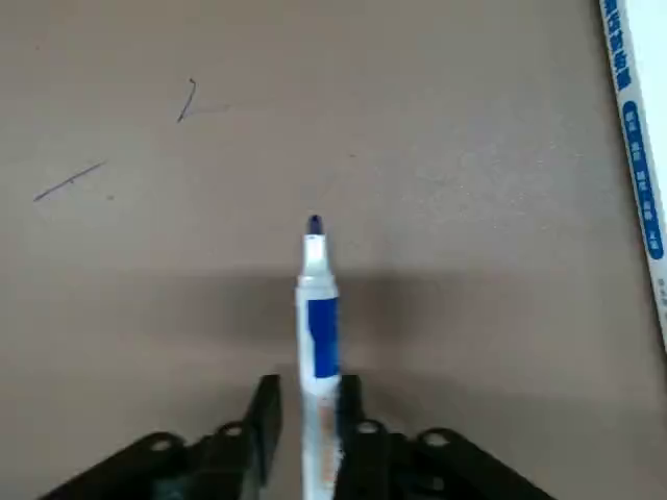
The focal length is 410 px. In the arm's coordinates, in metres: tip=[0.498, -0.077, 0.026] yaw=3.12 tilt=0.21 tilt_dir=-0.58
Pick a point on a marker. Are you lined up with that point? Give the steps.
Marker: pixel (317, 314)
Going straight down, the gripper lands at: (312, 393)
Error right in the picture ~ 0.002 m
Error up in the picture ~ 0.031 m
Picture right, in the arm's axes = (cos(yaw), sin(yaw)) = (cos(3.12), sin(3.12)) = (-1.000, 0.022)
Picture up, in the arm's axes = (-sin(yaw), cos(yaw)) = (-0.022, -1.000)
Move = error right * picture right + error up * picture up = 0.002 * (-1.000, 0.022) + 0.031 * (-0.022, -1.000) = (-0.003, -0.031) m
Goal = tip + move = (0.498, -0.077) + (-0.003, -0.031) = (0.495, -0.108) m
Distance to move = sqrt((-0.003)**2 + (-0.031)**2) = 0.031 m
Lined up (within 0.02 m)? 0.031 >= 0.02, so no
